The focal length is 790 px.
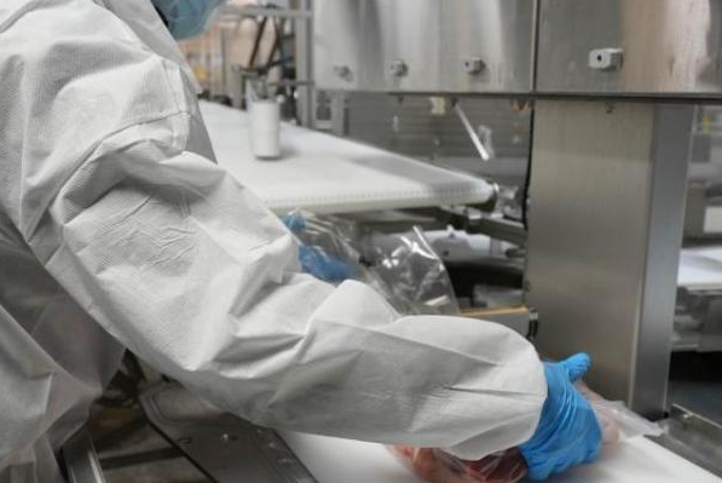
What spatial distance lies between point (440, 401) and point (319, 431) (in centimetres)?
12

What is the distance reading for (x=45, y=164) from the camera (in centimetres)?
71

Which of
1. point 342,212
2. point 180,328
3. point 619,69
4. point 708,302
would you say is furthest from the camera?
point 342,212

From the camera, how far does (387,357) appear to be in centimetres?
73

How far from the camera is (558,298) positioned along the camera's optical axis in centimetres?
123

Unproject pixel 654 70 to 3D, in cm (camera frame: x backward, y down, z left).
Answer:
(-91, -19, -34)

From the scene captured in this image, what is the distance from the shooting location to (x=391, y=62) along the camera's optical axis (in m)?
1.53

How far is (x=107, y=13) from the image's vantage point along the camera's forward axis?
81 centimetres

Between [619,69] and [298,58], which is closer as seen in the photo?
[619,69]

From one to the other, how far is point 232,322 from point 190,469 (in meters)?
2.24

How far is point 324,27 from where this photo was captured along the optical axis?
1797 mm

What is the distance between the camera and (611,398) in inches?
43.9

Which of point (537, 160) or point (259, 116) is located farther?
point (259, 116)

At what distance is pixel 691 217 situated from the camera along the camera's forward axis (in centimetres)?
219

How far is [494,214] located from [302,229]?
2.01ft

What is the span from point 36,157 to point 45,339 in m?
0.30

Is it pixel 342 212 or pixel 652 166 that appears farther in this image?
pixel 342 212

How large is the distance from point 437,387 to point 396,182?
917mm

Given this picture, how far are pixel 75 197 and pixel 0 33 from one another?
0.19 m

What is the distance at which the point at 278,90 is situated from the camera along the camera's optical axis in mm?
3215

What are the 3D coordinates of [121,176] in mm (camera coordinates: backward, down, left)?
(-709, -55, 208)

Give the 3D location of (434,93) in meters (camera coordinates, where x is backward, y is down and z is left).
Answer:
(-1.40, -0.25, -0.13)

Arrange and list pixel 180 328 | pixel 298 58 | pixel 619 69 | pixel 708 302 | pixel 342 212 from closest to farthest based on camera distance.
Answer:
pixel 180 328, pixel 619 69, pixel 708 302, pixel 342 212, pixel 298 58
